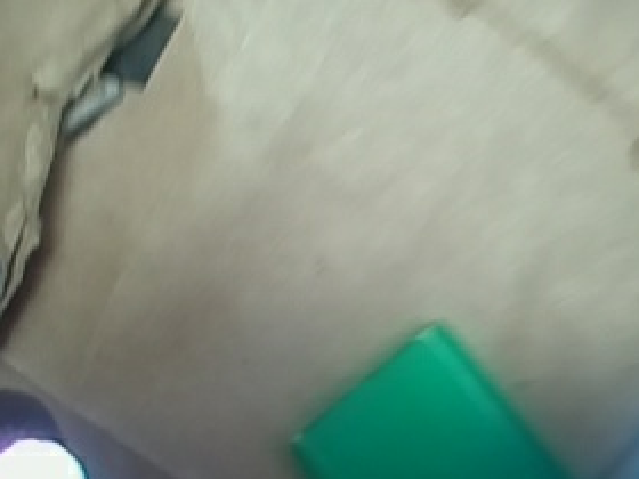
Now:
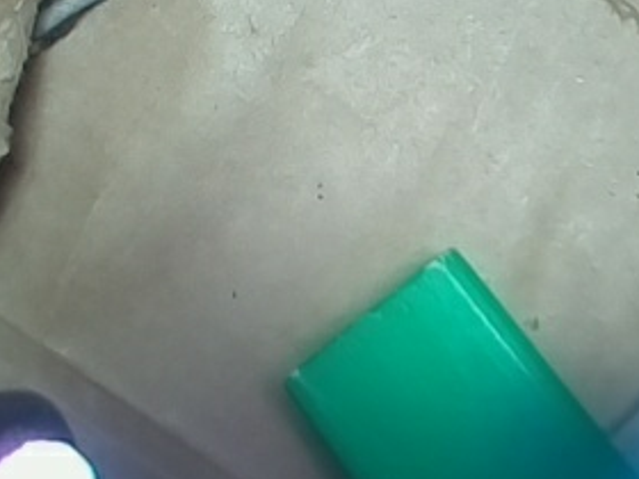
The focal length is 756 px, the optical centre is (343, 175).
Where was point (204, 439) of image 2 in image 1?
out of view
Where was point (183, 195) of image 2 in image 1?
[196, 274]
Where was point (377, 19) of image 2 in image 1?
[368, 109]
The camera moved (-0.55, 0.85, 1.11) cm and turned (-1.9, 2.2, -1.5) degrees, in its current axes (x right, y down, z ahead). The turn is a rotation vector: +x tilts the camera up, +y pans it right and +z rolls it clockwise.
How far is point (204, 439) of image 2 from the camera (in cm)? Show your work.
In image 1: out of view, so can't triangulate
Depth by eye ≈ 10.9 cm
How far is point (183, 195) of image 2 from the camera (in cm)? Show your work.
In image 1: (196, 274)
Lens distortion: small
Without the rotation = (196, 274) rotated by (1.9, -2.2, 1.5) degrees = (164, 245)
Disparity in y = 245 − 195 = 50 px
Pixels from centre = 245 − 175 = 70 px
Depth = (focal length × move down − pixels from centre × move ahead) / disparity = (756 × 0.85 − 70 × 1.11) / 50 = (642.6 − 77.7) / 50 = 564.9 / 50 = 11.3 cm
